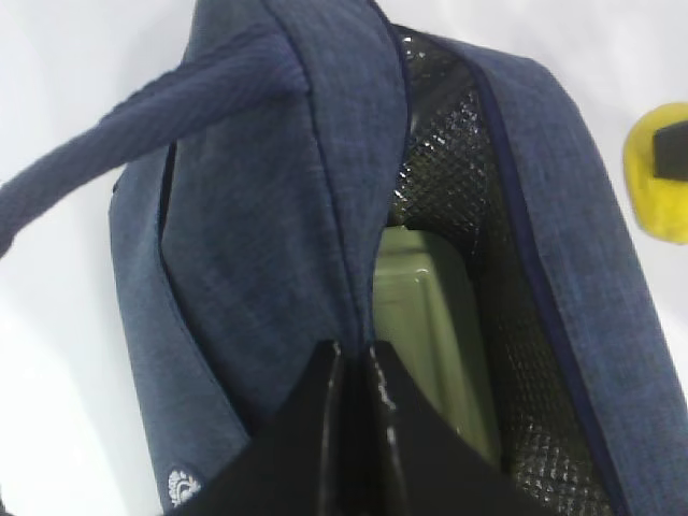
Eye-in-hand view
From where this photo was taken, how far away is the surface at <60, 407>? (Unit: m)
0.205 m.
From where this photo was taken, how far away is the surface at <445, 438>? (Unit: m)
0.083 m.
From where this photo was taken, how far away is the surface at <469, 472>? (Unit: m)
0.075 m.
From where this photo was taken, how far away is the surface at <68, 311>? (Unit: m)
0.213 m.
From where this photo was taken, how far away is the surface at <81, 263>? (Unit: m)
0.218 m.
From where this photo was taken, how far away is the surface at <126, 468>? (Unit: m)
0.212 m.
